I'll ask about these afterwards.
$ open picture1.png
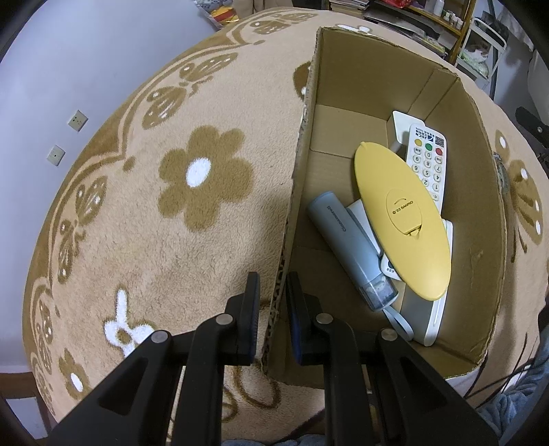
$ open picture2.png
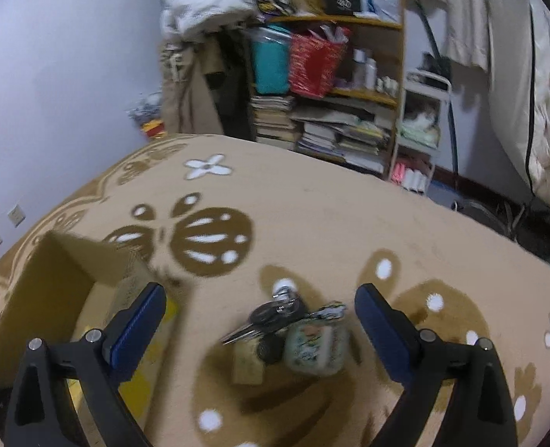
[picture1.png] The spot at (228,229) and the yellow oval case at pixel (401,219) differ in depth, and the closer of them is the yellow oval case at pixel (401,219).
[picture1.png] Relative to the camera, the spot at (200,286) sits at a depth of 182mm.
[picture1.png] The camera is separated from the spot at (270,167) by 201mm.
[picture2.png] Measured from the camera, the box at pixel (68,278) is 196mm away.
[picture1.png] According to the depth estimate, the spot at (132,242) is 199mm from the camera.
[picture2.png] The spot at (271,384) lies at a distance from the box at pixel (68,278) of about 251mm.
